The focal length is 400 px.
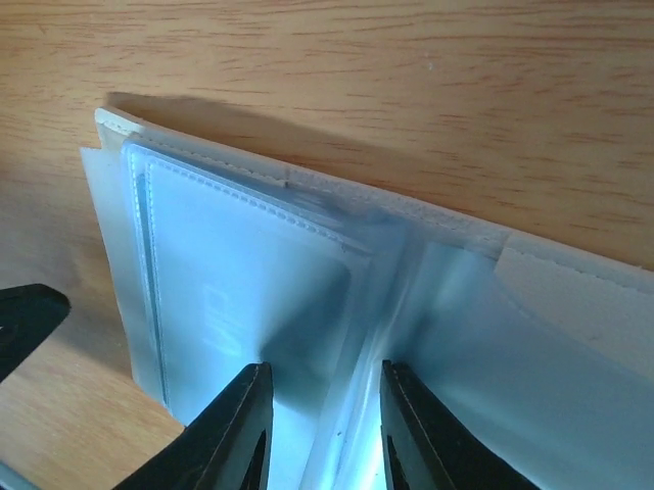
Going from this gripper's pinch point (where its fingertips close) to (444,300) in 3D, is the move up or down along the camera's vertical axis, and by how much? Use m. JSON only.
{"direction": "up", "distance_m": 0.023}

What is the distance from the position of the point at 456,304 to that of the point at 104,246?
11.0 cm

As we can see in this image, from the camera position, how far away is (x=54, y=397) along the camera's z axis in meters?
0.207

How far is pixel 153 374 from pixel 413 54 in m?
0.123

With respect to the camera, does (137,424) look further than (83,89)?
Yes

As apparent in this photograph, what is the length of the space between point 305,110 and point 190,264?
0.144 ft

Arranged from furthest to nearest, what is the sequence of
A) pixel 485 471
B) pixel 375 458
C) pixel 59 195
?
pixel 59 195, pixel 375 458, pixel 485 471

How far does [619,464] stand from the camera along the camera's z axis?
0.072 meters

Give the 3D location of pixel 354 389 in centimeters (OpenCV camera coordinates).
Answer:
(0.7, 3.2, 8.8)

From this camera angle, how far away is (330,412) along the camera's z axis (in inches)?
3.67

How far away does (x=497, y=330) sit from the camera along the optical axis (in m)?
0.072

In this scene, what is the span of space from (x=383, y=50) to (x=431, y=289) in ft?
0.141

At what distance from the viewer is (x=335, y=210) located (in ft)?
0.244

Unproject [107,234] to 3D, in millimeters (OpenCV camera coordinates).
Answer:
(-66, -2, 121)

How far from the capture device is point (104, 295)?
0.142 m

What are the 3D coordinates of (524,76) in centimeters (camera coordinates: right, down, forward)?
(3.1, -2.5, 6.1)

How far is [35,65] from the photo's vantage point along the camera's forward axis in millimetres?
109

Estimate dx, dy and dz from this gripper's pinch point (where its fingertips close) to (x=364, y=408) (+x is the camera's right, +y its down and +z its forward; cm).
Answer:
(0.8, 0.4, -0.4)

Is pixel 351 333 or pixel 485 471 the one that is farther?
pixel 351 333

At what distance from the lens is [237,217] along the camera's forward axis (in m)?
0.080

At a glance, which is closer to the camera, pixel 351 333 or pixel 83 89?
pixel 351 333

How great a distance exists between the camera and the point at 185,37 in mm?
84

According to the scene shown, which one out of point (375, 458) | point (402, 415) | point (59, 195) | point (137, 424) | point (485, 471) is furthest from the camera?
point (137, 424)

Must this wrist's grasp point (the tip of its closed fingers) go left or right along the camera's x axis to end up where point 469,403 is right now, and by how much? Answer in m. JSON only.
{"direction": "right", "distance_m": 0.028}

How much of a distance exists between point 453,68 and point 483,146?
14 mm

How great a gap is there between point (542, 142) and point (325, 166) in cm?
3.9

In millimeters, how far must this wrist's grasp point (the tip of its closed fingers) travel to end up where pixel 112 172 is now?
79
